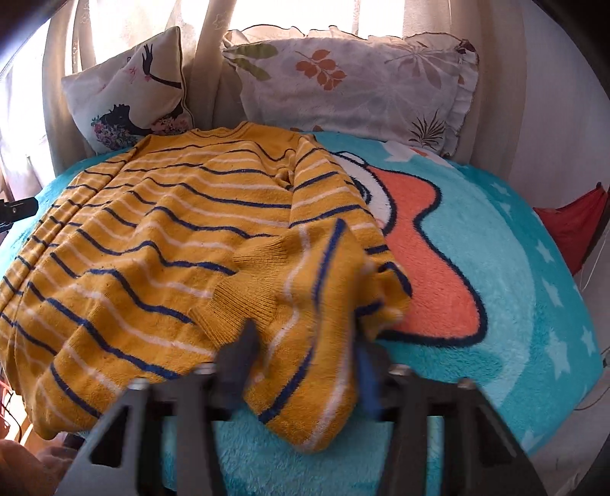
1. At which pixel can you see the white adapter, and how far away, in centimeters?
I can't spot any white adapter.
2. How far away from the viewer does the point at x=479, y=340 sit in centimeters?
roughly 13 centimeters
